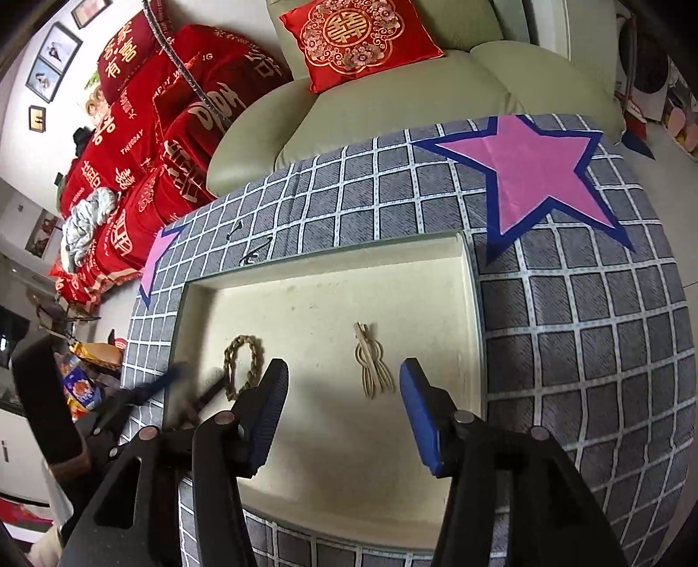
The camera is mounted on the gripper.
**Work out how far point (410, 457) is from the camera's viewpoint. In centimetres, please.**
~15.2 cm

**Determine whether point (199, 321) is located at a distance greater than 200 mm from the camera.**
yes

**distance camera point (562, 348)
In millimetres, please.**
~140 mm

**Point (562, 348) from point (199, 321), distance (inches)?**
~13.8 in

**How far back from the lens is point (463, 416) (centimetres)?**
~7.2 cm

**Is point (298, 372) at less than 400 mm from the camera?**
yes

